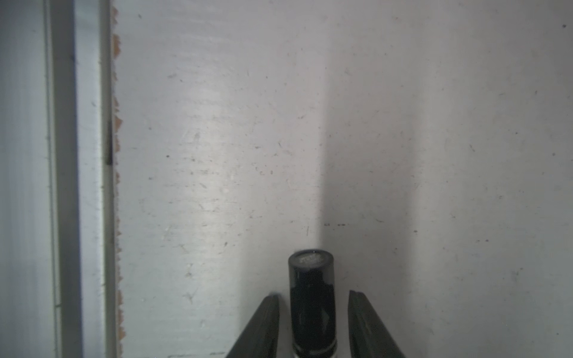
Input: Answer this for the image: the spot at pixel (464, 297) closer to the camera than the spot at pixel (132, 265)? (Y/N)
Output: N.
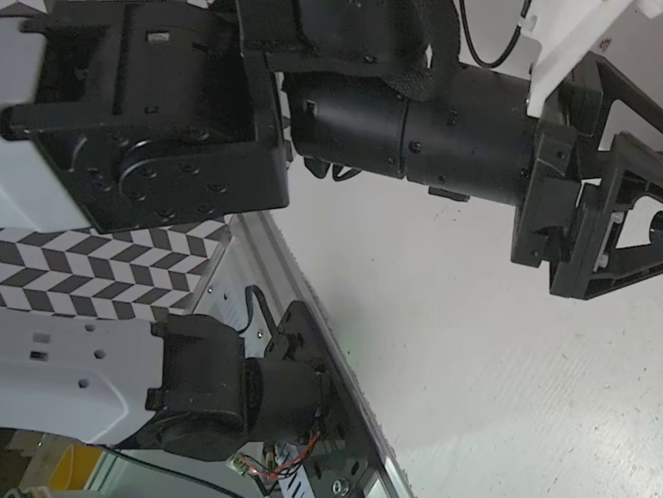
Input: Answer this for the image: the table at pixel (639, 467) closer to the camera than the spot at pixel (410, 263)? (Y/N)
Output: Y.
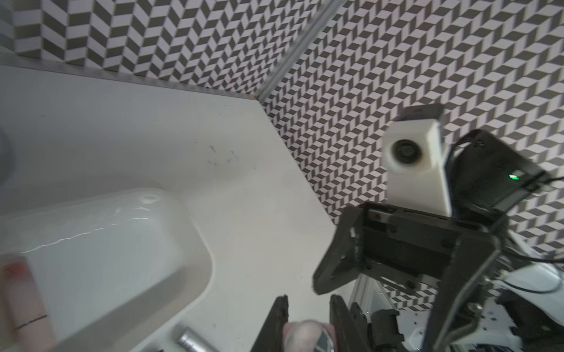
Input: Answer this for the image: the white storage box at pixel (196, 275) closer to the camera than the spot at pixel (217, 158)? (Y/N)
Output: Y.
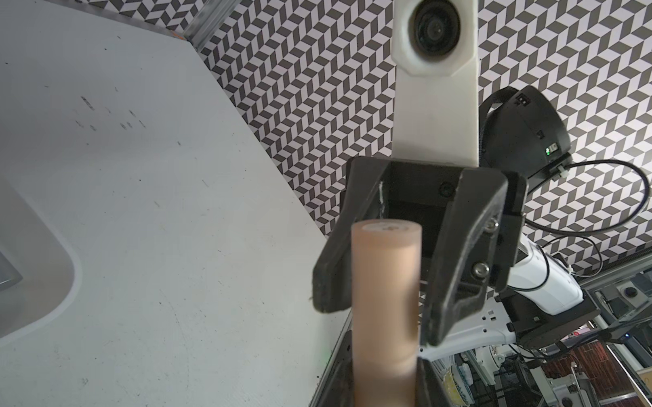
Input: Answer this for the image: the spot at pixel (223, 51) closer to the camera than the lipstick at pixel (384, 308)? (Y/N)
Output: N.
